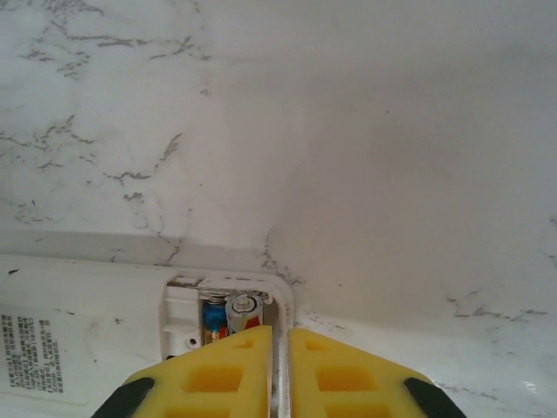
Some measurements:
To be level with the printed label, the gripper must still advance 0.4 inches.
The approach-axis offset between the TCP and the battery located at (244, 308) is 0.3 inches.
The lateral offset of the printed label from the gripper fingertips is 3.2 inches left.
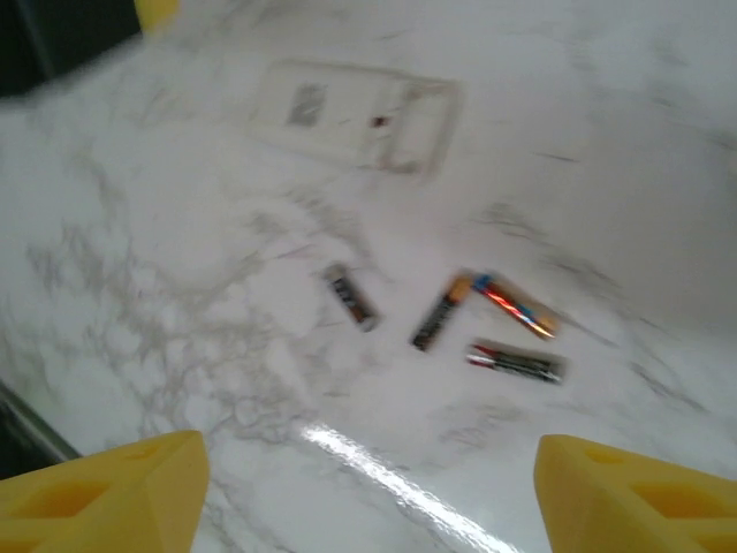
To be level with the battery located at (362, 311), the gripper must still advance 5.8 inches.
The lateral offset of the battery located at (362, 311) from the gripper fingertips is 0.2 inches left.
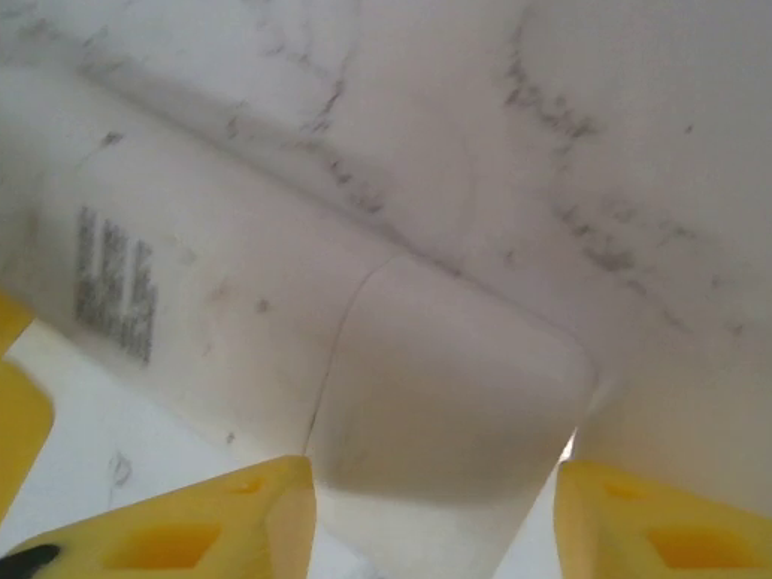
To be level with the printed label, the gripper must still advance 0.9 inches.
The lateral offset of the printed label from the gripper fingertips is 2.3 inches left.
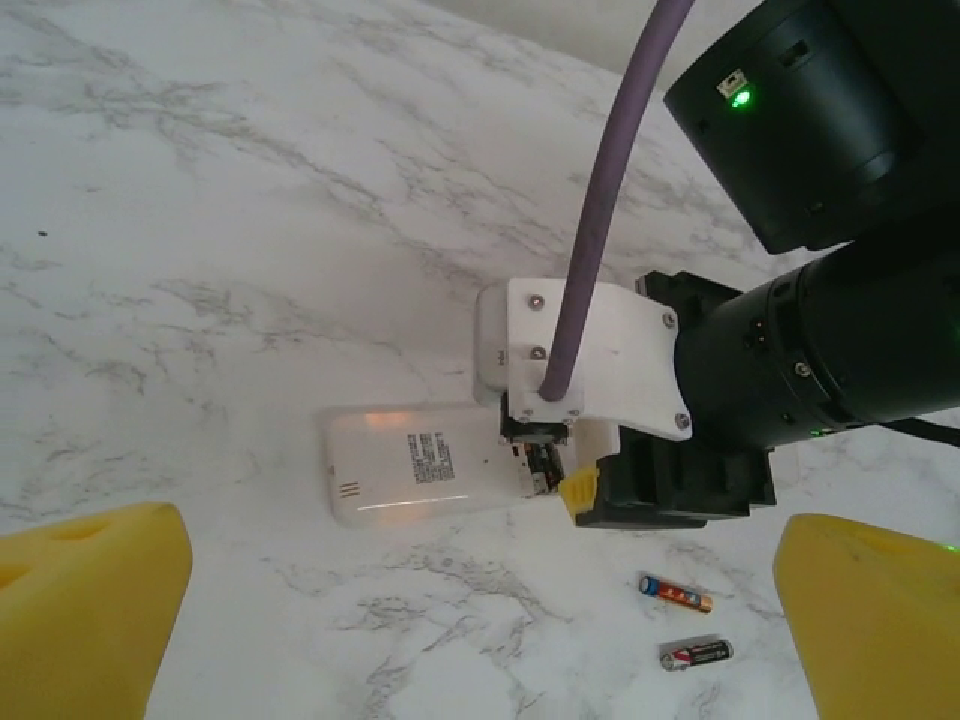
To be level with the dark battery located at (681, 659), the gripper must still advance 4.7 inches.
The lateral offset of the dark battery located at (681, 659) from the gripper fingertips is 4.1 inches right.
